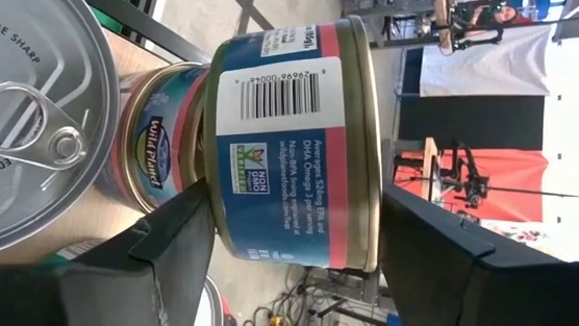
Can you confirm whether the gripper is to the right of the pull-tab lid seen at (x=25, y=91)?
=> Yes
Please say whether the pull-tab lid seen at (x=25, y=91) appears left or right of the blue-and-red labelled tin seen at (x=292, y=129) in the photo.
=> Left
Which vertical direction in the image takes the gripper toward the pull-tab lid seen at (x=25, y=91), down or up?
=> Up
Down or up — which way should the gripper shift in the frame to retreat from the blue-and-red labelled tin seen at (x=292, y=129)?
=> Down
